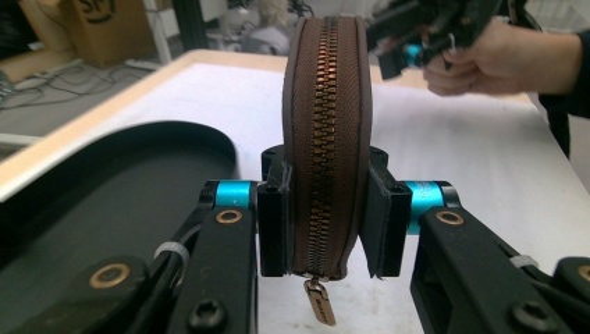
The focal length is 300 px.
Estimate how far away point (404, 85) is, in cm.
43.9
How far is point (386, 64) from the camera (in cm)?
25.5
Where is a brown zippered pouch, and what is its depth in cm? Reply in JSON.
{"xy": [326, 89], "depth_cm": 8.6}
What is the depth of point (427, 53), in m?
0.242
